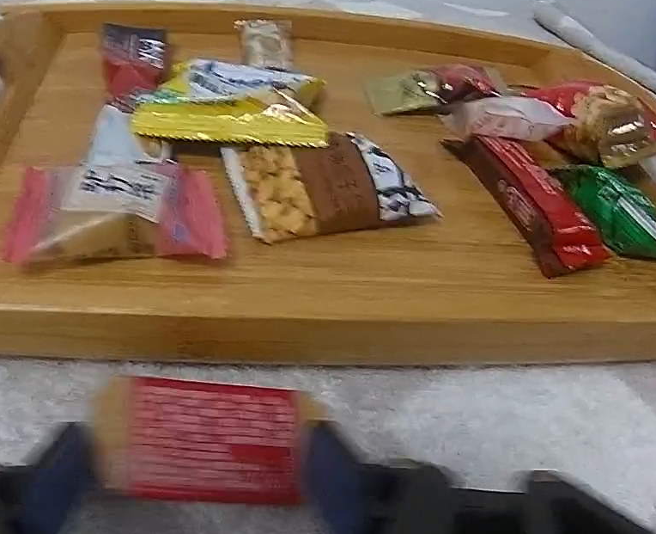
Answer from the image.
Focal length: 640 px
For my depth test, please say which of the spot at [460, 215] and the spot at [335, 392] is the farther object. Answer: the spot at [460, 215]
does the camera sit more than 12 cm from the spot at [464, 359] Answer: yes
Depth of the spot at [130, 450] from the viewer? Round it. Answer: 14 cm
